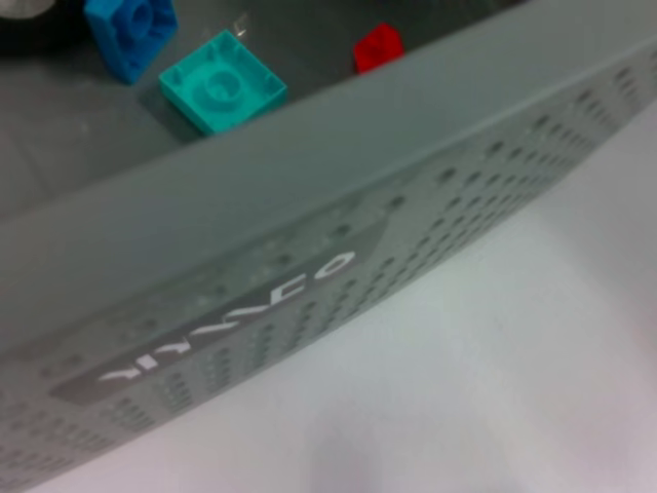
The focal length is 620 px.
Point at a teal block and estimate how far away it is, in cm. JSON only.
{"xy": [221, 83], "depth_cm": 22.1}
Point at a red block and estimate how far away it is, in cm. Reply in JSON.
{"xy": [377, 46], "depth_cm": 23.2}
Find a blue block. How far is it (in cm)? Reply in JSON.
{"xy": [128, 31], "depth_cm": 21.2}
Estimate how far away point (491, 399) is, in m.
0.21
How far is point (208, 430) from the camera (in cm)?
19.4
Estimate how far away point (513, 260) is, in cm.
23.1
